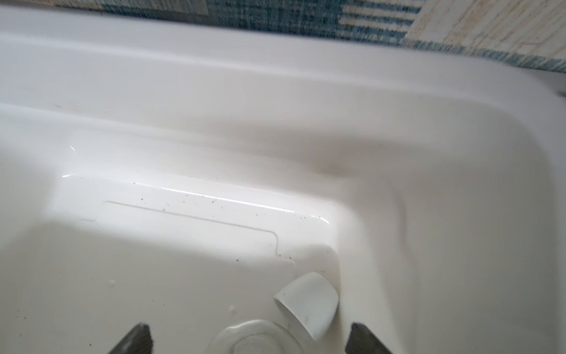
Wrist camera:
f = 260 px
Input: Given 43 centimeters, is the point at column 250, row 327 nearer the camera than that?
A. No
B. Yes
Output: B.
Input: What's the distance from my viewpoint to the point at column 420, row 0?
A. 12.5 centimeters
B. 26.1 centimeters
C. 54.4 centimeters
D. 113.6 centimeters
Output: B.
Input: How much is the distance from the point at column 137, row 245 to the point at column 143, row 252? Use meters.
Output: 0.009 meters.
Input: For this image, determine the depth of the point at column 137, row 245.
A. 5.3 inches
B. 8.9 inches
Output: B.
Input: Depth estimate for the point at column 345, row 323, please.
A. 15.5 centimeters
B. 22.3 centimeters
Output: B.
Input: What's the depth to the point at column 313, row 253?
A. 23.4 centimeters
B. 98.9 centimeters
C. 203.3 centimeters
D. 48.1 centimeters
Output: A.
